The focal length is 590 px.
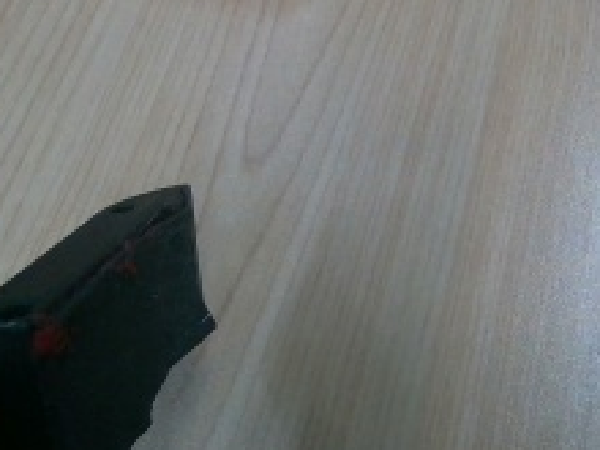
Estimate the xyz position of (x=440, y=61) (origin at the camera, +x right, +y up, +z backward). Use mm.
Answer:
(32, 37, -131)

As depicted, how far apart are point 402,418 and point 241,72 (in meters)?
0.085

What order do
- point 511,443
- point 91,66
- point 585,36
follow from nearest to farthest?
point 511,443
point 585,36
point 91,66

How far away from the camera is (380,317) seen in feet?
0.376

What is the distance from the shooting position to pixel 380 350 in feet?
0.370

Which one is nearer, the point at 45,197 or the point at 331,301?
the point at 331,301

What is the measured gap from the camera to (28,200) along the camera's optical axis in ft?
0.471

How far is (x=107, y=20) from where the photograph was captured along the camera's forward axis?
0.157 m

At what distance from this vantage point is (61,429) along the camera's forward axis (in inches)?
2.72

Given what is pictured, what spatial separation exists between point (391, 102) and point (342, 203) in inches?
1.02

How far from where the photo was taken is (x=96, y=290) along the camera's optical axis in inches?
2.90

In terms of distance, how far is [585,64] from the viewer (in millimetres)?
122

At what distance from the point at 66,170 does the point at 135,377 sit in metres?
0.076

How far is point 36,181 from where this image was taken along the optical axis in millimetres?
145

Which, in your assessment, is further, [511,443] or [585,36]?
[585,36]

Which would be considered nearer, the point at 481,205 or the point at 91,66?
the point at 481,205

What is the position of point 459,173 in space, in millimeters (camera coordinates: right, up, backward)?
(33, 11, -120)

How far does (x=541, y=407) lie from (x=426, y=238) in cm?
3.8

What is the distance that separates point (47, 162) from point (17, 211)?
0.012 meters

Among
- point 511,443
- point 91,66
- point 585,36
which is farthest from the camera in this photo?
point 91,66

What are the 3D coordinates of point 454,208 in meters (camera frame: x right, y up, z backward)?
(0.032, 0.003, -0.118)

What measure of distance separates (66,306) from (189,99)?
0.271 ft

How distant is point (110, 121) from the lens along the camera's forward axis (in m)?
0.146
